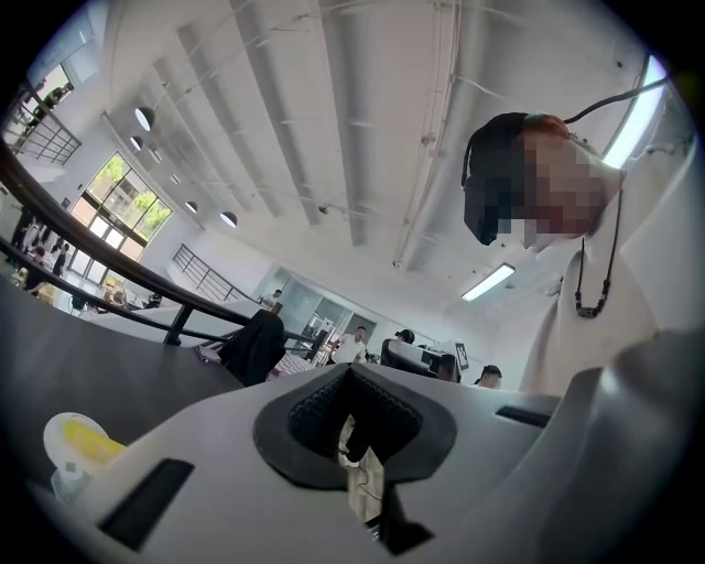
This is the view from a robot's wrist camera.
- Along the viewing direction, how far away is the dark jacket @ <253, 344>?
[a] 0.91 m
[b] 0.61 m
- a
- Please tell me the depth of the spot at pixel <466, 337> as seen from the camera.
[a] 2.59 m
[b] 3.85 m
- b
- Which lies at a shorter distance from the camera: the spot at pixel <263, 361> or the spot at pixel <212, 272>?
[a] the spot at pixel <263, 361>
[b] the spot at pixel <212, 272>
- a
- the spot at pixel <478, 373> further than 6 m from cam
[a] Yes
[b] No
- b
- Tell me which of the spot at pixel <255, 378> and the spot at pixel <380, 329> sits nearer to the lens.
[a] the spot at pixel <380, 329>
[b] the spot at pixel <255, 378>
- b
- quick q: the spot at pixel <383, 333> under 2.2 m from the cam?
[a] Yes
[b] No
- b
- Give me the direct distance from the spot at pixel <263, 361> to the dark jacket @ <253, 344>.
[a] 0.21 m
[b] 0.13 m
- b
